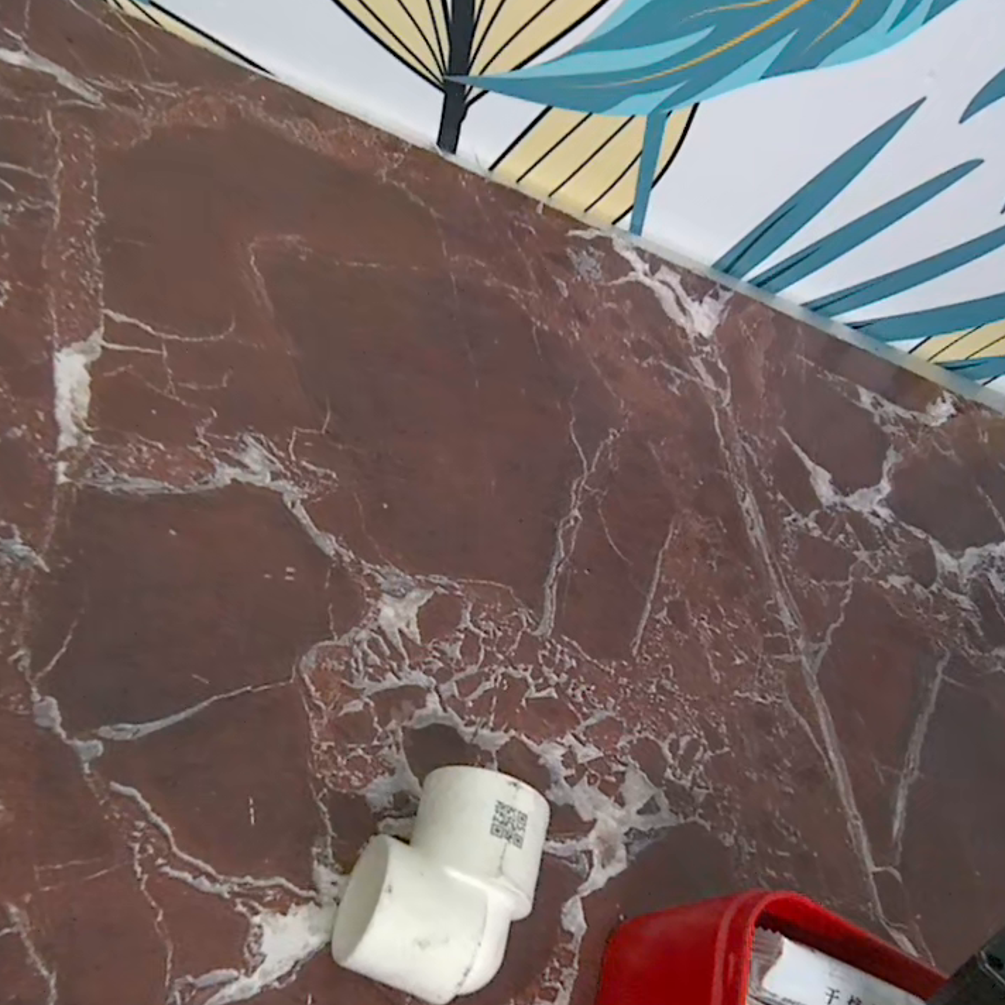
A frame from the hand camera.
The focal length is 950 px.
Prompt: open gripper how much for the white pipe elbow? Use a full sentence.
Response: To fit around the white pipe elbow, the fingers should spread 1.9 inches.

